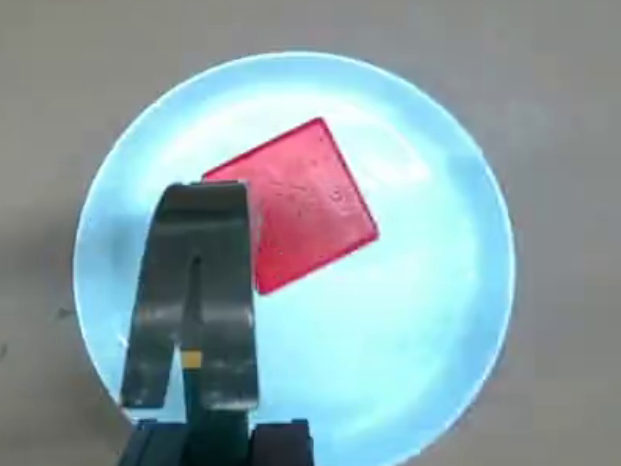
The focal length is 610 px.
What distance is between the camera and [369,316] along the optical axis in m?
0.273

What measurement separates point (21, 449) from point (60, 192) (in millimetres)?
118

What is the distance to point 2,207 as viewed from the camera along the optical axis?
25.6 cm

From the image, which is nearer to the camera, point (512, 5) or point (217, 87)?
point (217, 87)

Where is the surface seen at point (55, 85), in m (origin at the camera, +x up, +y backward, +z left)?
(0.064, -0.257, 0.110)

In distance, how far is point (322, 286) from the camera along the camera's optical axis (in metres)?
0.271

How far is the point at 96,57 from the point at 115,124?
3.0cm

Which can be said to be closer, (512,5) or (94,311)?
(94,311)

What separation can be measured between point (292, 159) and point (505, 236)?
0.103 metres

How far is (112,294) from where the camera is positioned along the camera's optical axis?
25.2 centimetres

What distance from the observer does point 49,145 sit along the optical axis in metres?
0.257

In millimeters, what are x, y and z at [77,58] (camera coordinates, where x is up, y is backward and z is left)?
(75, -258, 101)

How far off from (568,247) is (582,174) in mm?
33

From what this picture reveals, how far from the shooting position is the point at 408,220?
27.3 centimetres

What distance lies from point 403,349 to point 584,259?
9.3cm

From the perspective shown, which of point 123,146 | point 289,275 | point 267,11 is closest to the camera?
point 289,275

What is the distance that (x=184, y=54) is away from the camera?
263mm

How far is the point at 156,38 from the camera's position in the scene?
0.261 metres

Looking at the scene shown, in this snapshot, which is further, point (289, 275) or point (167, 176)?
point (167, 176)

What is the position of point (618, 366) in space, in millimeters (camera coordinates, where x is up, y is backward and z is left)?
(-63, -291, -143)

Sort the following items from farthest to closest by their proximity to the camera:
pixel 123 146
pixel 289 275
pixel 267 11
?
pixel 267 11 → pixel 123 146 → pixel 289 275

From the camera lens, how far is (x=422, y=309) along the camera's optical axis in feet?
0.902

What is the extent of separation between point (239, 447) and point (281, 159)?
0.125 m
